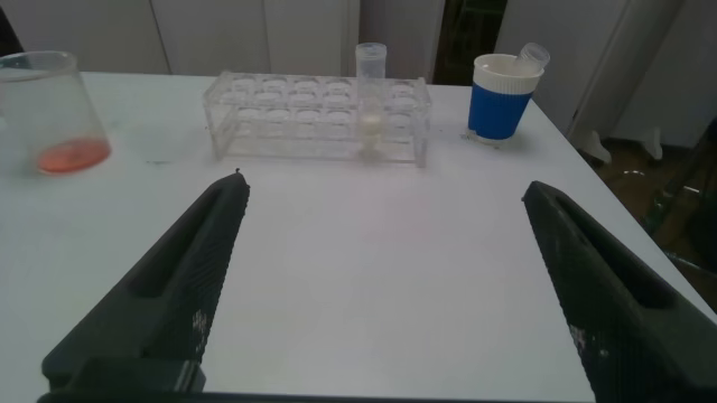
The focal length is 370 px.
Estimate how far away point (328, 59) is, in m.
1.104
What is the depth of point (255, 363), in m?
0.236
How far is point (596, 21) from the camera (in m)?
1.293
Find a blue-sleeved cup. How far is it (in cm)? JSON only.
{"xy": [504, 82], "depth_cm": 39.9}
